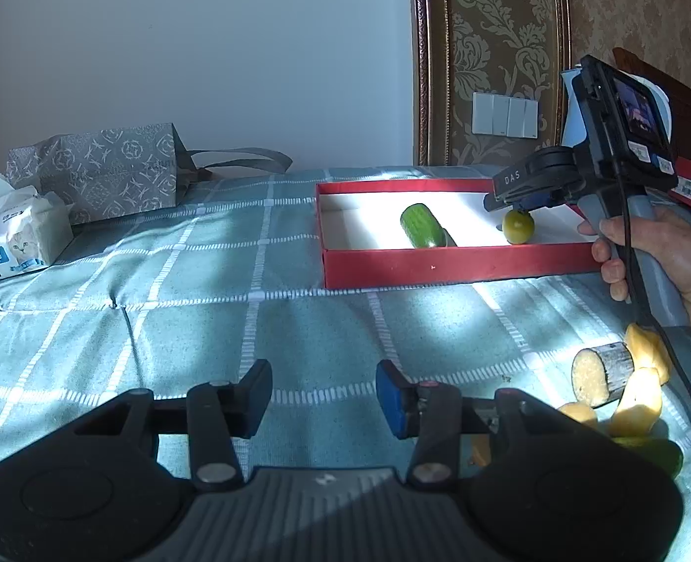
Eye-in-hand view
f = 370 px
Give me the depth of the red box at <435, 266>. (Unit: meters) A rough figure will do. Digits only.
0.28
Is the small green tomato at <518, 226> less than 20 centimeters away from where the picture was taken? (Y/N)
N.
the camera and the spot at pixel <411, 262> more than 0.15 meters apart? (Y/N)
Y.
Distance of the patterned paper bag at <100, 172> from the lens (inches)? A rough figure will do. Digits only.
16
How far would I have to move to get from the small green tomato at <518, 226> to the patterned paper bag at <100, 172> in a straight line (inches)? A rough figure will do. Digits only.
20
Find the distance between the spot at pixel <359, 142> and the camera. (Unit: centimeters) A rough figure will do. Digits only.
71
